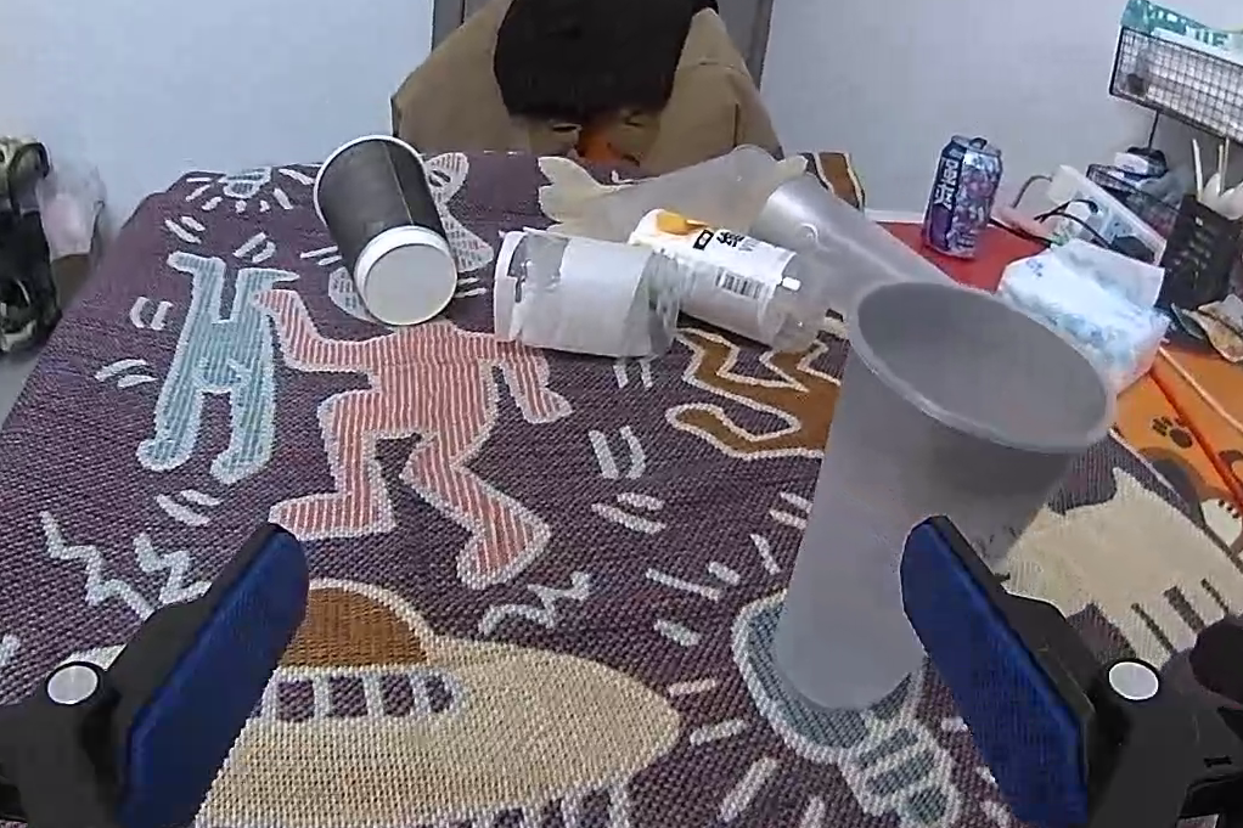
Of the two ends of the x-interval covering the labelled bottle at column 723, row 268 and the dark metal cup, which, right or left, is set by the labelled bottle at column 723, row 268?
right
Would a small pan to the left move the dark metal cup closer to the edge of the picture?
no
